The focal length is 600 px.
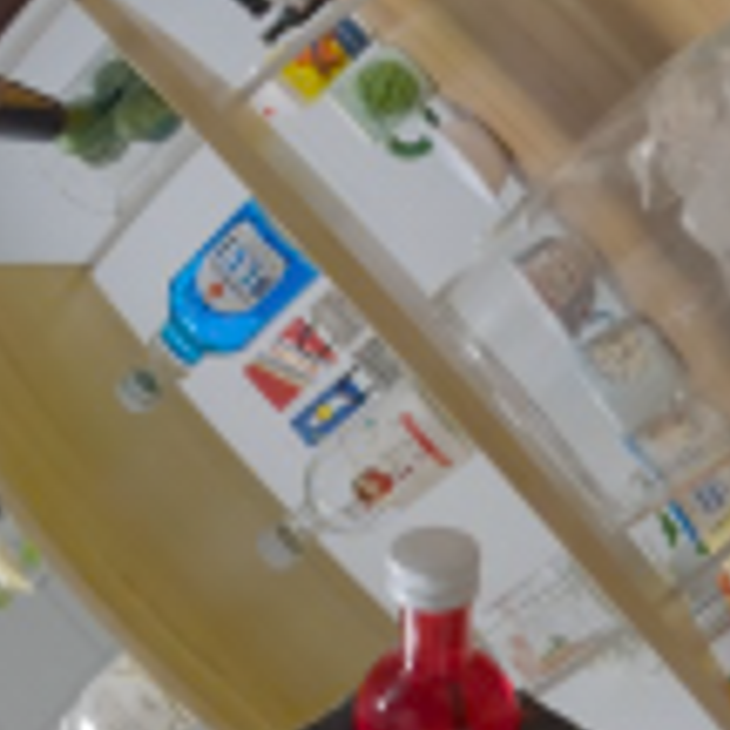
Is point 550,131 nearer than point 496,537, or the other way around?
point 550,131

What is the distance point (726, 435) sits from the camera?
89 millimetres

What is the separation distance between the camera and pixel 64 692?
5.014ft

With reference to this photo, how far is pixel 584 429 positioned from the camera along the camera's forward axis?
86 millimetres

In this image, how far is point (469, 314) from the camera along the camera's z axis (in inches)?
3.80

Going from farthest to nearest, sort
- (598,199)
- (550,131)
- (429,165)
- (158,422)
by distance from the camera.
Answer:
(429,165), (550,131), (158,422), (598,199)

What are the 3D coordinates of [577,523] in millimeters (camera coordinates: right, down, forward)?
(69, 51, 178)

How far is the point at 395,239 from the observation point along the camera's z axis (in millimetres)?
1994

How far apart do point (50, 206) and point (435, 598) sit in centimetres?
262.3

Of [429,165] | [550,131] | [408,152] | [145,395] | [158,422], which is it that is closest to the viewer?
[145,395]

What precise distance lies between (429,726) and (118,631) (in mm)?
170

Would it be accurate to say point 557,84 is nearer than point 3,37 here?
Yes

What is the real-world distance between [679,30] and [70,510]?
1.051 ft

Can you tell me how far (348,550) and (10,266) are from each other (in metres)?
2.017

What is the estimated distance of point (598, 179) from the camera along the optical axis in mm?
90

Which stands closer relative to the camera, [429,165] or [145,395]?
[145,395]

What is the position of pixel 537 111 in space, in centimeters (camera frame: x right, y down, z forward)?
(12.0, -18.7, 38.8)

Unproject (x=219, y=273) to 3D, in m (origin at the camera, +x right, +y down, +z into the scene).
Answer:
(-0.051, -0.032, 0.200)

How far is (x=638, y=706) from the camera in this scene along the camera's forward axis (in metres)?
1.147

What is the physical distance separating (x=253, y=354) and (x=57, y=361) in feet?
6.028

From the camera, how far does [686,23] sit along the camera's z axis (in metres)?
0.163

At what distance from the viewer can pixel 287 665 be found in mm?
274
